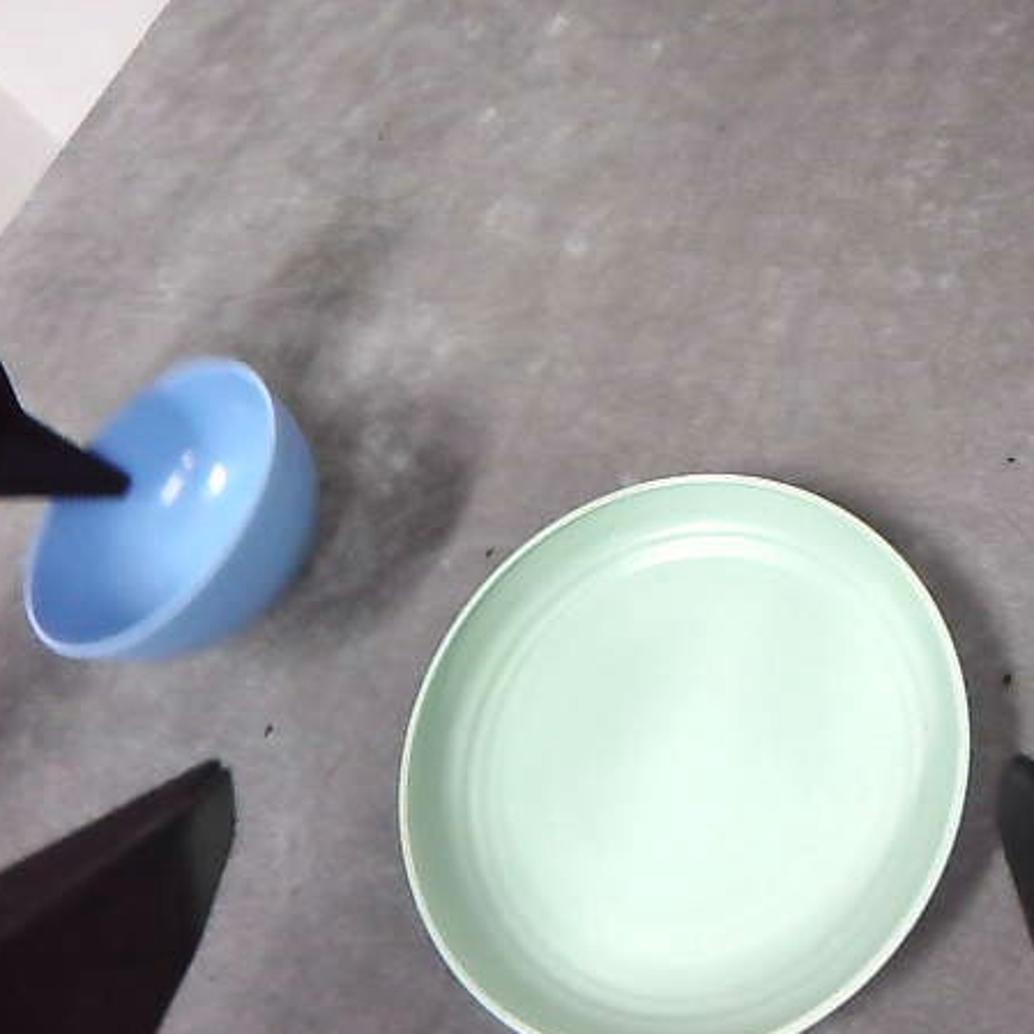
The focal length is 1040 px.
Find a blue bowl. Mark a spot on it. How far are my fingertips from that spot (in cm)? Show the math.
Where the fingertips would meet: pixel (623, 792), depth ≈ 12.3 cm
Blue bowl: pixel (173, 510), depth ≈ 48.7 cm
Forward = object depth − fingertip depth = 48.7 − 12.3 = 36.4 cm
Right of the fingertips ≈ -20.7 cm
Down from the fingertips ≈ -4.5 cm
Total distance = √(forward² + right² + down²) = √(36.4² + (-20.7)² + (-4.5)²) = 42.1 cm
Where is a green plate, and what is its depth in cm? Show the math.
Location: (682, 765)
Edges: (399, 773), (968, 773)
Size in pixels = 968 − 399 = 569 px
Physical size ≈ 19.2 cm
Depth = focal length × physical size ÷ size in pixels = 1040 × 19.2 ÷ 569 = 35.1 cm
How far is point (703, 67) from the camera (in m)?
0.53
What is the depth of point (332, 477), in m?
0.50
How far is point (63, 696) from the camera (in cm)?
51.1
